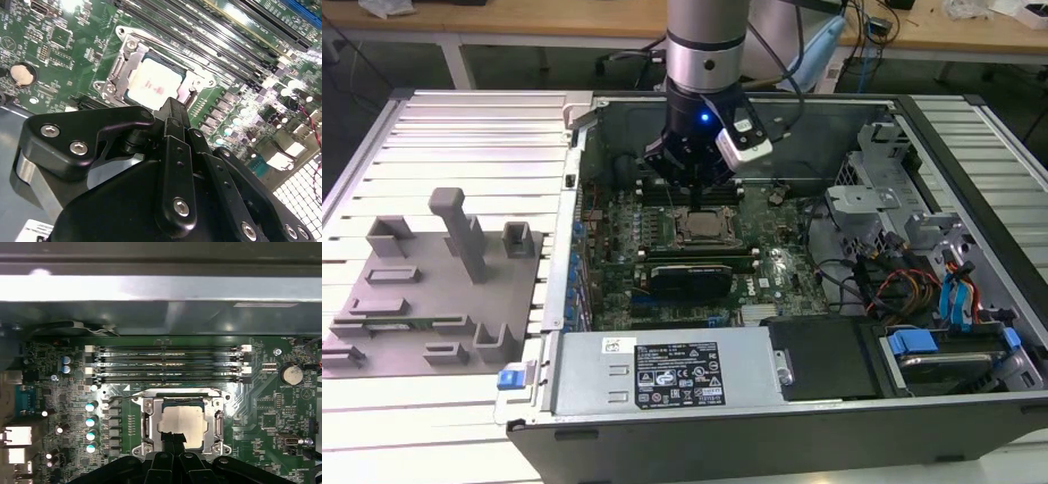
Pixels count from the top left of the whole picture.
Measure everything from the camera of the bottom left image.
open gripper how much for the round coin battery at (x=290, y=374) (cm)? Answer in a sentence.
I'd say 2.4 cm.

